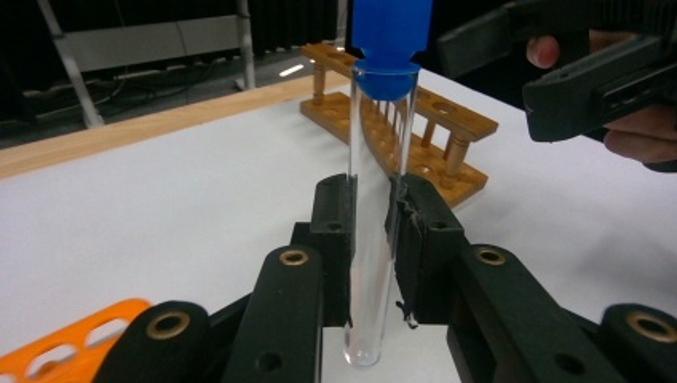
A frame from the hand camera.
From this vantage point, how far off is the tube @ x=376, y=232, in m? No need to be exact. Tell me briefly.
Depth: 0.09 m.
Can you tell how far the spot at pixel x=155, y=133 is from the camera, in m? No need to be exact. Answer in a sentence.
The camera is 0.43 m from the spot at pixel x=155, y=133.
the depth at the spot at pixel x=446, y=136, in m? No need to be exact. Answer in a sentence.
I'd say 0.44 m.
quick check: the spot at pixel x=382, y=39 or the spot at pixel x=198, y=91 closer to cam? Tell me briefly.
the spot at pixel x=382, y=39
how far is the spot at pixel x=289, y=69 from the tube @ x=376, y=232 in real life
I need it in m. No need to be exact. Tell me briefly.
Close to 2.31 m.
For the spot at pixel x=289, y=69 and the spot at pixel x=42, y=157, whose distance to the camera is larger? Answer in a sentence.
The spot at pixel x=289, y=69 is more distant.
